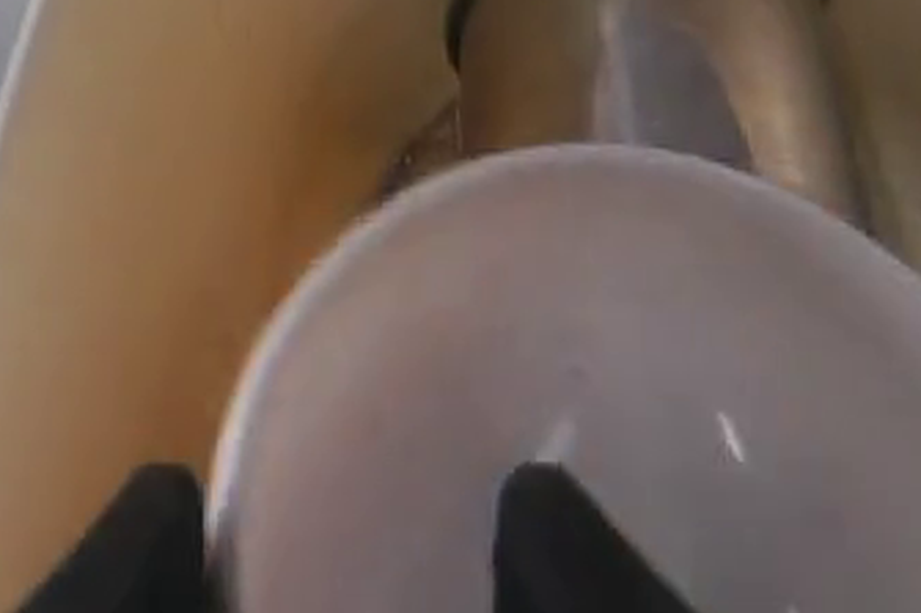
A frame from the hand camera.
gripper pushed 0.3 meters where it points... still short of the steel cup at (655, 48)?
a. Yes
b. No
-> b.
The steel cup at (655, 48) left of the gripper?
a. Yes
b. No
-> b.
